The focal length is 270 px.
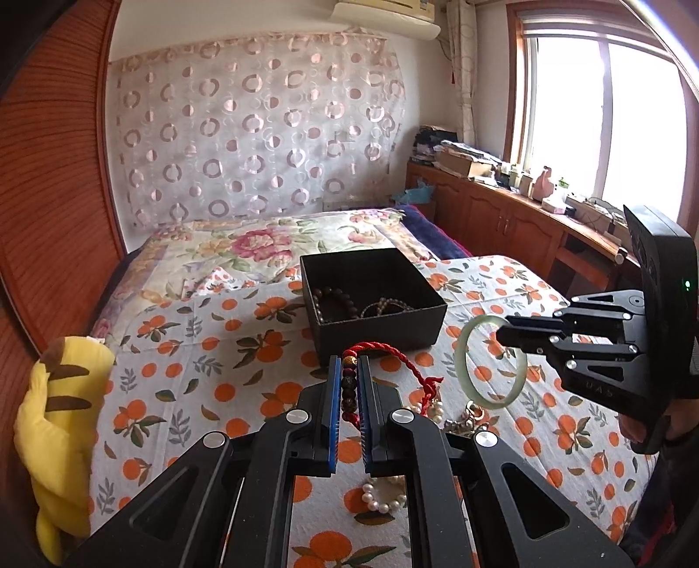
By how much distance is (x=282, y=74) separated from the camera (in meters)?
1.402

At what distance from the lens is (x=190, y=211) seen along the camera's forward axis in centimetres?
174.4

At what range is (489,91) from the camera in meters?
1.439

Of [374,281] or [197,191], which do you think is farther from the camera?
[197,191]

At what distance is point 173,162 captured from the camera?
1.483 meters

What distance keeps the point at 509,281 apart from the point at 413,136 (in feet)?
6.957

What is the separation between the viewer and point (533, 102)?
1237 millimetres

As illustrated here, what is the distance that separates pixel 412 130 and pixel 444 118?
0.365m

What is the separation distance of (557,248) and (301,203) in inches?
72.14

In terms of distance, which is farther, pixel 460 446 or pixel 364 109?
pixel 364 109

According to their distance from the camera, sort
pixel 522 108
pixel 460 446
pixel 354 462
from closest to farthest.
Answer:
pixel 460 446 → pixel 354 462 → pixel 522 108

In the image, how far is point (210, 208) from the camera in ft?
5.899

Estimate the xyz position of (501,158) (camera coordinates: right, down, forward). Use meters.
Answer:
(1.168, -1.066, 1.618)

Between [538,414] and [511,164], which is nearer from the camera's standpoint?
[538,414]

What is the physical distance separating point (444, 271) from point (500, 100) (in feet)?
6.679

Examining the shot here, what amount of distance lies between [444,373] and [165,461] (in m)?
0.273

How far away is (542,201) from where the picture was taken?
4.113 ft

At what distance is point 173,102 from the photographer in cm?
121.4

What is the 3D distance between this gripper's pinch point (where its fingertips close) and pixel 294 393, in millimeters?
121

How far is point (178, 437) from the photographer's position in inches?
6.88

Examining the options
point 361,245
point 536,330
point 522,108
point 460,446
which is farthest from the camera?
point 522,108

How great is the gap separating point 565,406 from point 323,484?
25.6 centimetres

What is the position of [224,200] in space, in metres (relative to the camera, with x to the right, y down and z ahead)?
(-0.957, -0.741, 1.809)

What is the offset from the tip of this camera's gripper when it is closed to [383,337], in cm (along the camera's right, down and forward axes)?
(3.3, 0.3, 11.9)

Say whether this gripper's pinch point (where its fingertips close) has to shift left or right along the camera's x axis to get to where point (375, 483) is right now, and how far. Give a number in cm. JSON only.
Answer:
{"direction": "right", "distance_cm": 1.9}

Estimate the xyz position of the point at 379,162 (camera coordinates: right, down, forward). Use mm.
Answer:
(254, -1124, 2029)

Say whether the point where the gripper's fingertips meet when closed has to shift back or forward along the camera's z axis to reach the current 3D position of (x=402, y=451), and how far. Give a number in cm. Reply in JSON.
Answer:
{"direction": "back", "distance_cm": 6.6}
